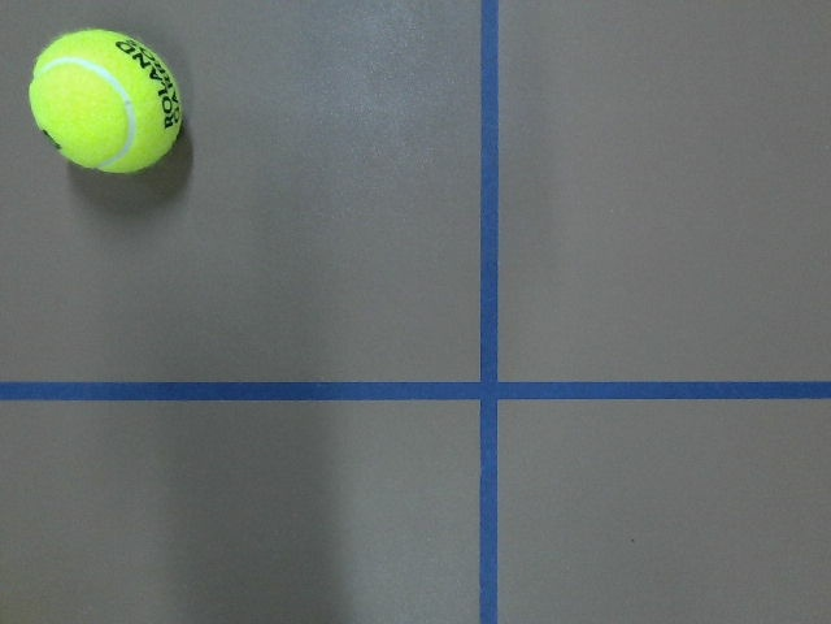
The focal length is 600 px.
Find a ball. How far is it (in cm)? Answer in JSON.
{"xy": [105, 100], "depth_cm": 27.7}
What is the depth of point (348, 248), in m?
0.34
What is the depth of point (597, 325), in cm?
34.5
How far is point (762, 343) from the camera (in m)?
0.35
